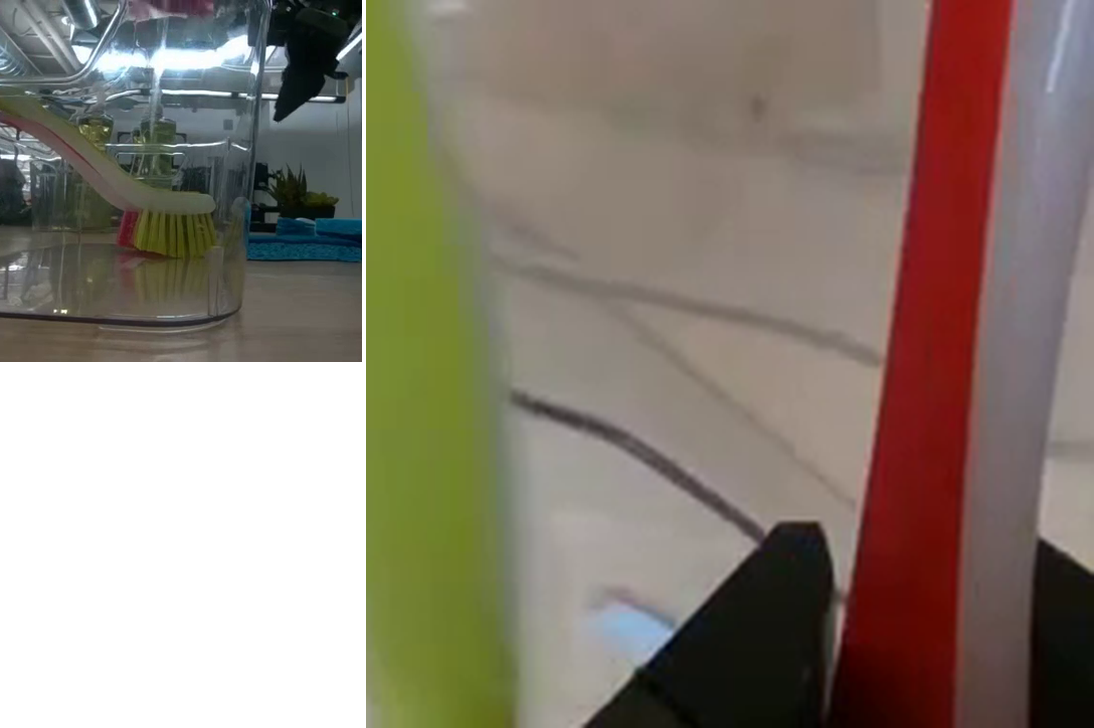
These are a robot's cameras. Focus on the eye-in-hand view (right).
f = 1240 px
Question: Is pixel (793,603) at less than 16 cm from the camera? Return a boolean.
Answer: true

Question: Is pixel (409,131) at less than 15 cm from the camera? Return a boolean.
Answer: false

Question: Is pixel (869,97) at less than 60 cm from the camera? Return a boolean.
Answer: true

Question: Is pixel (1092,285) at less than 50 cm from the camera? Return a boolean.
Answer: true

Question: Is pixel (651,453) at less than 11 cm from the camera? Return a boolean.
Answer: false

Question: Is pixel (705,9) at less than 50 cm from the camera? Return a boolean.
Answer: true

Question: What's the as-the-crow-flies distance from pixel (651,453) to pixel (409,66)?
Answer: The vector from pixel (651,453) to pixel (409,66) has a length of 9.2 cm.

